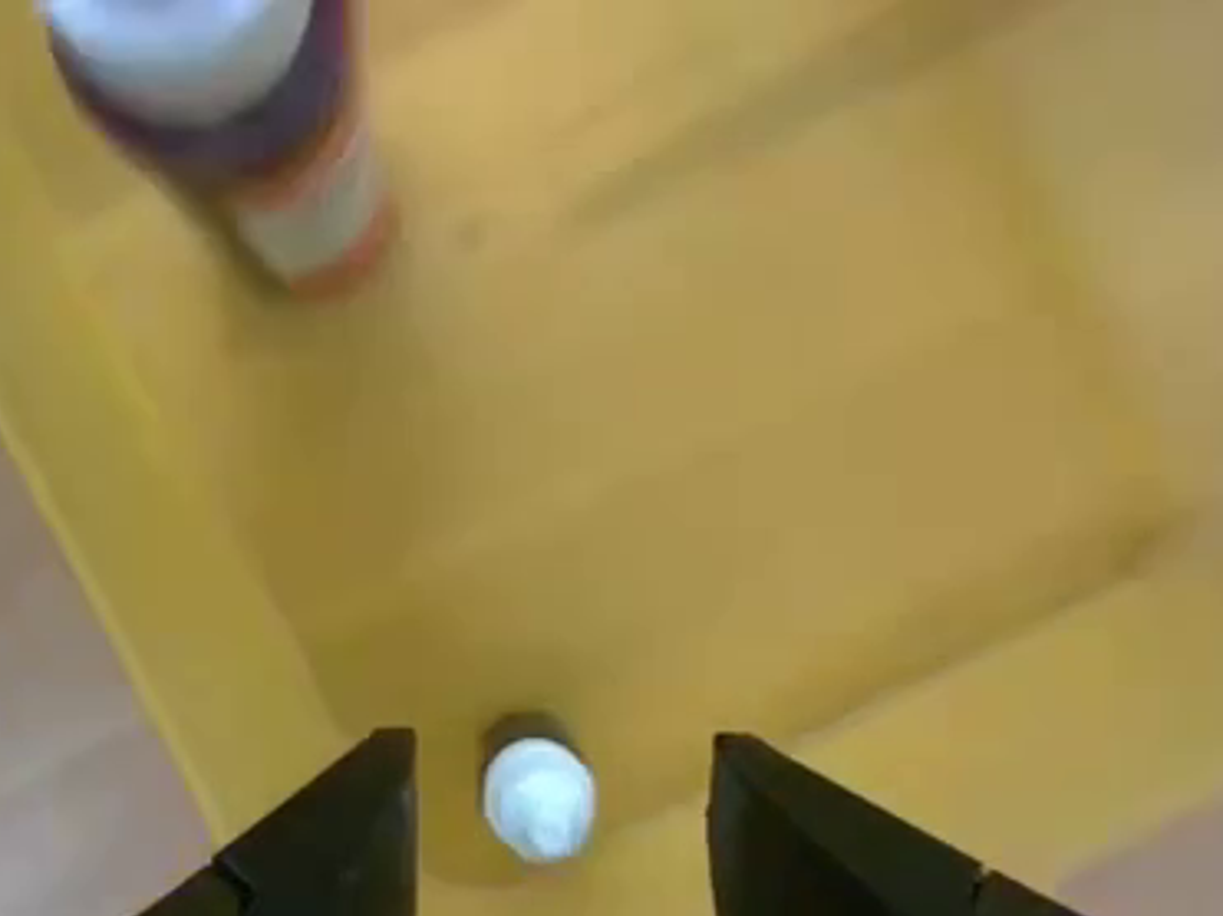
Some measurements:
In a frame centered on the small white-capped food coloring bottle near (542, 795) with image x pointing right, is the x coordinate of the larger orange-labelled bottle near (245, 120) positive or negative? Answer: negative
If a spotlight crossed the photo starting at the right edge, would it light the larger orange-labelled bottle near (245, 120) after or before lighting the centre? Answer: after
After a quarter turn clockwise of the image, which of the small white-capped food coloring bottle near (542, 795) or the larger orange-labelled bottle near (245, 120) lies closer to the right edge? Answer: the larger orange-labelled bottle
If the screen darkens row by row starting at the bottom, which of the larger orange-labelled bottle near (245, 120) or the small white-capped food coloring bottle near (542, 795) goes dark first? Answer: the small white-capped food coloring bottle
